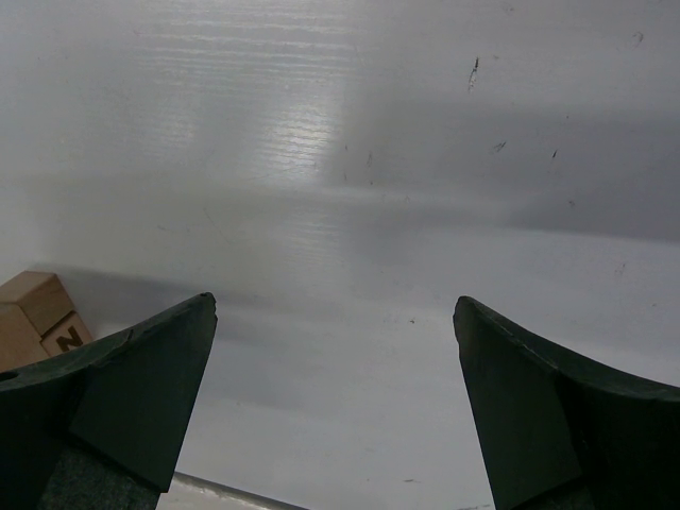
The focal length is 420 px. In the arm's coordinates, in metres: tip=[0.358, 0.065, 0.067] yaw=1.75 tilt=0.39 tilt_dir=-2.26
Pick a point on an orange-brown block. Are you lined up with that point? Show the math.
Orange-brown block: at (38, 292)
Spot straight below the gripper: (368, 230)
Gap right in the picture ≈ -0.211 m
Gap up in the picture ≈ -0.067 m
Picture right, in the arm's axes = (cos(yaw), sin(yaw)) = (cos(1.75), sin(1.75)) = (-0.178, 0.984)
Picture up, in the arm's axes = (-sin(yaw), cos(yaw)) = (-0.984, -0.178)
Move = gap right × picture right + gap up × picture up = -0.211 × (-0.178, 0.984) + (-0.067) × (-0.984, -0.178) = (0.103, -0.196) m
Target = tip + move = (0.358, 0.065) + (0.103, -0.196) = (0.461, -0.131) m
Length of the move = √(0.103² + (-0.196)²) = 0.221 m
Lined up (within 0.02 m)? 0.221 ≥ 0.02, so no
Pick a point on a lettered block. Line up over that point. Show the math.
Lettered block: at (69, 335)
Spot straight below the gripper: (368, 230)
Gap right in the picture ≈ -0.209 m
Gap up in the picture ≈ -0.108 m
Picture right, in the arm's axes = (cos(yaw), sin(yaw)) = (cos(1.75), sin(1.75)) = (-0.178, 0.984)
Picture up, in the arm's axes = (-sin(yaw), cos(yaw)) = (-0.984, -0.178)
Move = gap right × picture right + gap up × picture up = -0.209 × (-0.178, 0.984) + (-0.108) × (-0.984, -0.178) = (0.143, -0.186) m
Target = tip + move = (0.358, 0.065) + (0.143, -0.186) = (0.501, -0.121) m
Length of the move = √(0.143² + (-0.186)²) = 0.235 m
Lined up before the move (within 0.02 m)? 0.235 ≥ 0.02, so no
